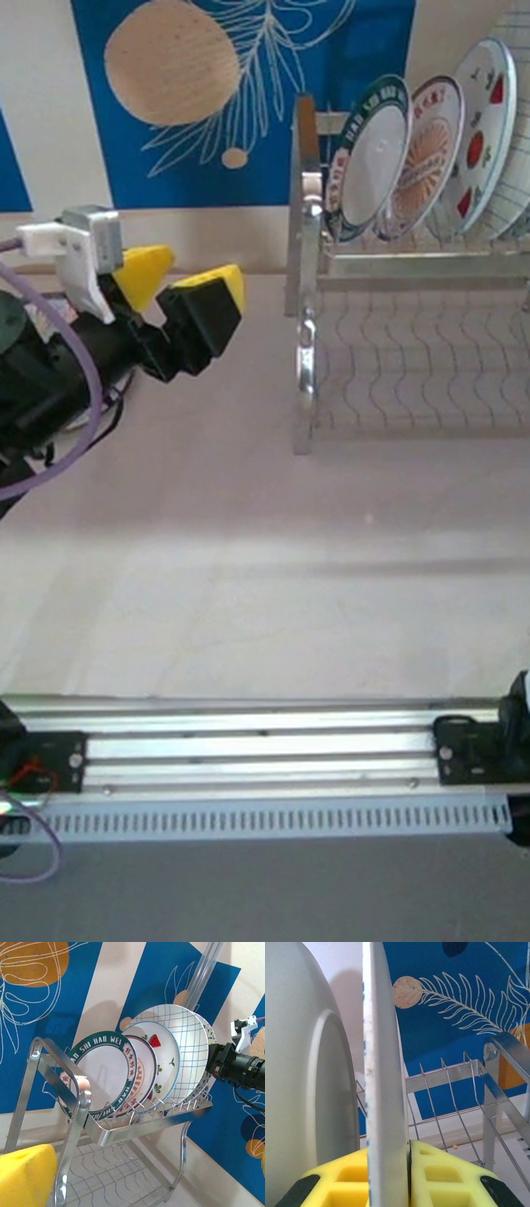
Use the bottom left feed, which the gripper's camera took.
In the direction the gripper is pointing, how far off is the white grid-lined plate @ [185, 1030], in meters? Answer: 0.397 meters
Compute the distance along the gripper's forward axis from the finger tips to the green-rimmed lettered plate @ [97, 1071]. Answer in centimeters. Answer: 30.6 centimeters
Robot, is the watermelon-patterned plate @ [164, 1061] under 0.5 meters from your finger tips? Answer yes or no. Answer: Yes
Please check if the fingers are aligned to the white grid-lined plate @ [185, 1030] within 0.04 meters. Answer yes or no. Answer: No
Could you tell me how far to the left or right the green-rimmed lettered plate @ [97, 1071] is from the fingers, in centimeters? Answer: 11.5 centimeters left
